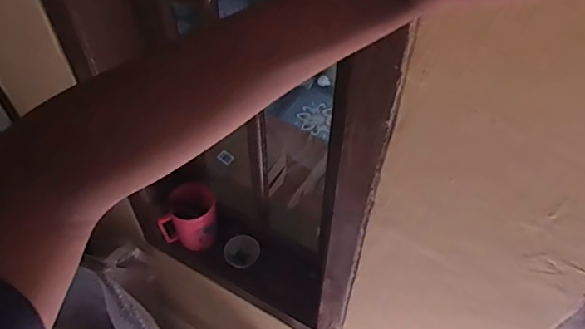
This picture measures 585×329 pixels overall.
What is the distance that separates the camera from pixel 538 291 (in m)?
0.556

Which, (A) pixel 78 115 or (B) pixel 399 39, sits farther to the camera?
(B) pixel 399 39

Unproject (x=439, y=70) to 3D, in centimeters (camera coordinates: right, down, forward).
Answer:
(12.3, -7.8, 42.1)

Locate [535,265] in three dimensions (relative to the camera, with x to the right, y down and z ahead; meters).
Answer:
(0.254, 0.105, 0.529)

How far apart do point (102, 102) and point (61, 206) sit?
69mm

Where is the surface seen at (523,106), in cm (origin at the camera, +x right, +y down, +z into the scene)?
(18.4, -4.6, 40.5)

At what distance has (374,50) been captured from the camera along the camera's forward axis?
1.461 ft

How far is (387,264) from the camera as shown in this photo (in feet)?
2.282

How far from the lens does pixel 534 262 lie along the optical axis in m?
0.528

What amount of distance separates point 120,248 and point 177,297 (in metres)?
0.278

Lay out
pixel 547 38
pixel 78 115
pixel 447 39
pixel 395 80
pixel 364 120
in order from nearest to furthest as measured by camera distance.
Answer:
pixel 78 115, pixel 547 38, pixel 447 39, pixel 395 80, pixel 364 120

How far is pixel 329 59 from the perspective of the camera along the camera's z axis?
34.0 centimetres

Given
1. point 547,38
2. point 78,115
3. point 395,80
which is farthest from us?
point 395,80

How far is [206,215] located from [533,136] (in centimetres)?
73.0

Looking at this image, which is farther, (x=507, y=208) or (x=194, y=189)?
(x=194, y=189)

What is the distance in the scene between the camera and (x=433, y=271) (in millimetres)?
650

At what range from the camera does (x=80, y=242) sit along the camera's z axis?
1.056 feet

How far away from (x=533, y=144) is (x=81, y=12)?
575 mm

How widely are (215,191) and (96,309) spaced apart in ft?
2.405

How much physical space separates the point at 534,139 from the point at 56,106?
1.188 feet

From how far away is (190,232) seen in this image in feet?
3.459

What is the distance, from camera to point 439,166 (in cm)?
50.0

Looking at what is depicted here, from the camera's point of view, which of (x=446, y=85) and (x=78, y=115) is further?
(x=446, y=85)
